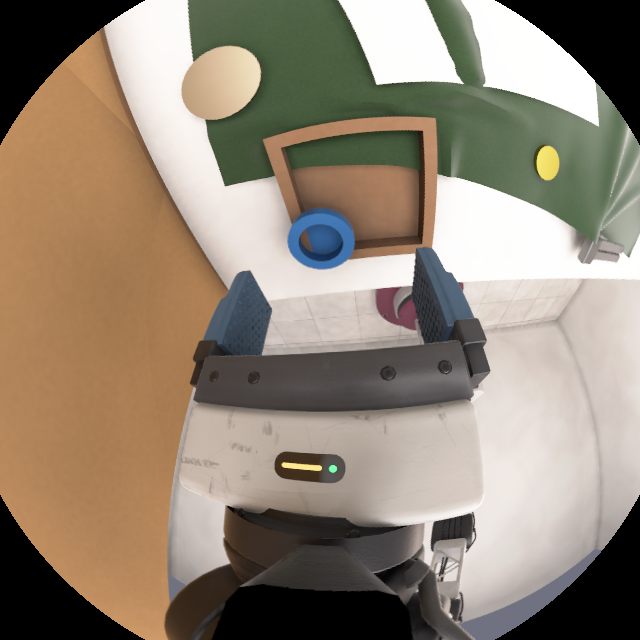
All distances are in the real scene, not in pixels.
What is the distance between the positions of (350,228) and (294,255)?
0.05 m

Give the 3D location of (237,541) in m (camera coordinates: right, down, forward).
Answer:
(-0.022, 0.058, 0.033)

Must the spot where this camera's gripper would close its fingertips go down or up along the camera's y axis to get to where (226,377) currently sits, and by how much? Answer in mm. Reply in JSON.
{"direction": "down", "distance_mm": 44}

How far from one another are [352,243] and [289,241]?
5.0 cm

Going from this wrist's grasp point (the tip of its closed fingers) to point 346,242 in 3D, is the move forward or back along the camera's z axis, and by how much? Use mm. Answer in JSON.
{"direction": "forward", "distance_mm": 37}

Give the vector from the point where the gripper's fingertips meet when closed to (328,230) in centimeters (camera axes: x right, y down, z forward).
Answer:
(-0.2, -5.0, 4.1)

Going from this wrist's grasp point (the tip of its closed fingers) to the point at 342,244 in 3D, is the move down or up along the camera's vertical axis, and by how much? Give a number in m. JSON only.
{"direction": "up", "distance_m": 0.039}

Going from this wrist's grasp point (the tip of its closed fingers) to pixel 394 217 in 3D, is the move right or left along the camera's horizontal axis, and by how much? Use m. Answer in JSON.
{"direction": "right", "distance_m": 0.056}

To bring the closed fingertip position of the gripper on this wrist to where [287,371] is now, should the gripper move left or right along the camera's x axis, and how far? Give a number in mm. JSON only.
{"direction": "left", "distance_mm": 19}

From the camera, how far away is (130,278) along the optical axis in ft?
0.39

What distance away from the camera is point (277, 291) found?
256 mm

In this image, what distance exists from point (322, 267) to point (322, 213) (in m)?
0.05

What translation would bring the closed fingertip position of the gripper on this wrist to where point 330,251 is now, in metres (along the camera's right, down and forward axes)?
(0.000, -0.037, 0.058)

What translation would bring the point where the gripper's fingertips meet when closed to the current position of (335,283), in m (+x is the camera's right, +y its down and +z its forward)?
(0.008, -0.017, 0.112)

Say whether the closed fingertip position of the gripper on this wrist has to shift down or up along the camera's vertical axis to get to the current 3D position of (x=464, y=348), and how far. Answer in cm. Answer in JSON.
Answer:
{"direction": "down", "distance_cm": 3.3}

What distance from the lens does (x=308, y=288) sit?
0.818 feet

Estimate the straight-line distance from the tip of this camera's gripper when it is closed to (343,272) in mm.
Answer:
103

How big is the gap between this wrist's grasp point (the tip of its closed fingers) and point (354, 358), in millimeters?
72

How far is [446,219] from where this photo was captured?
164 mm

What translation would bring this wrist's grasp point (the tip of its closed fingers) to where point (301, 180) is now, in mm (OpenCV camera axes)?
(-23, -87, 20)
